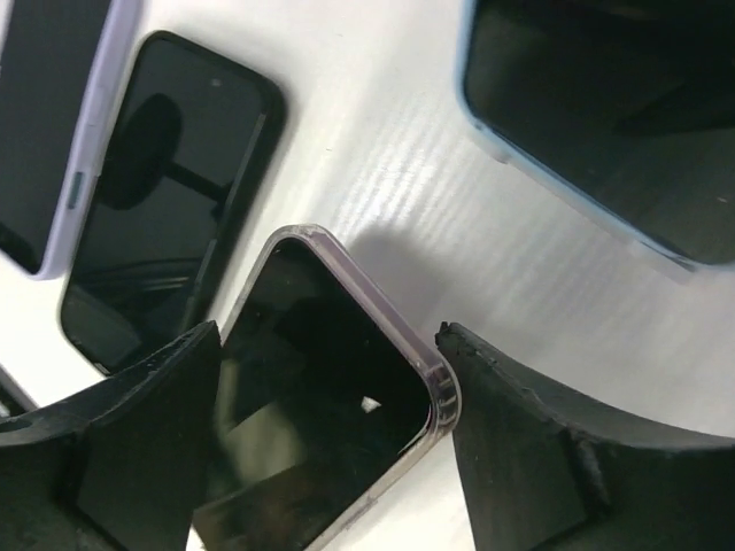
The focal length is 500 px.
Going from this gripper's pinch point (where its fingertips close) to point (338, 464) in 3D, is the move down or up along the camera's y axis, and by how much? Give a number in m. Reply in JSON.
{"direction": "down", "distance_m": 0.033}

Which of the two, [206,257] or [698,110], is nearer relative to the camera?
[698,110]

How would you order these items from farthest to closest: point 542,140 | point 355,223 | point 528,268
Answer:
point 355,223
point 528,268
point 542,140

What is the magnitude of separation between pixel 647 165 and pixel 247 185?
131 mm

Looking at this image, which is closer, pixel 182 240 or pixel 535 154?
pixel 535 154

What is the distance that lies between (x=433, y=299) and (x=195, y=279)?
0.095 metres

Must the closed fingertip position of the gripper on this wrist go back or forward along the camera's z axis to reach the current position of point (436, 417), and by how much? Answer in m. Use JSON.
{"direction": "back", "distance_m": 0.032}

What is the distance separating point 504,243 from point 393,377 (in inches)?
2.45

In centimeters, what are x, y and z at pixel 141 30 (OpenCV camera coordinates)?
(-9.8, -10.6, 20.7)

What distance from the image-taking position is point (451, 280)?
0.165 meters

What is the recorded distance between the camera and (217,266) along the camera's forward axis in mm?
194

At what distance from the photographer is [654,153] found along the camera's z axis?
96 mm

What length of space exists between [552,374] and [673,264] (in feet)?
0.149

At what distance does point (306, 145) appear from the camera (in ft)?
0.594

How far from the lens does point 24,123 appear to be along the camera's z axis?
226 mm

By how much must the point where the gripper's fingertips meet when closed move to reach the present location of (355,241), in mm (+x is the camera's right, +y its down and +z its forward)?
(7, -29, 28)

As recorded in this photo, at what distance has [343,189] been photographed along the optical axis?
17.7cm

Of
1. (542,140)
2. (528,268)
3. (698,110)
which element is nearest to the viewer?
(698,110)

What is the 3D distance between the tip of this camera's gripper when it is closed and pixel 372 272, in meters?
0.035

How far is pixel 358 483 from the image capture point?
5.00 inches

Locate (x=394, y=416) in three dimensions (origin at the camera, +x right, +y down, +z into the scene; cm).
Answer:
(0.6, 3.4, 12.1)

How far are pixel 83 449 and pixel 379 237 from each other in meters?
0.124

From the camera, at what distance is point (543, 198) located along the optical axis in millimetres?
153

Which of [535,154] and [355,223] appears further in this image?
[355,223]

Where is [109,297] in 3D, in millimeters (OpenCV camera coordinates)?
(-116, 10, 215)

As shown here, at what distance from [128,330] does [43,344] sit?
3.12 inches

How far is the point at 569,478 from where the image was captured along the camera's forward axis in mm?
65
